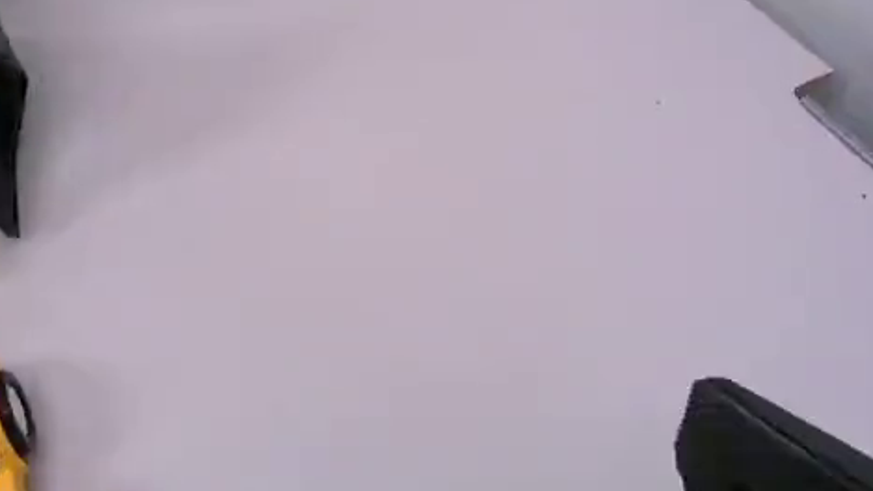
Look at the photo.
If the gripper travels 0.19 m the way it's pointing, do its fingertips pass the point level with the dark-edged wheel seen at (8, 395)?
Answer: Yes
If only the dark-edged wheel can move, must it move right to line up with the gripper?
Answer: Yes
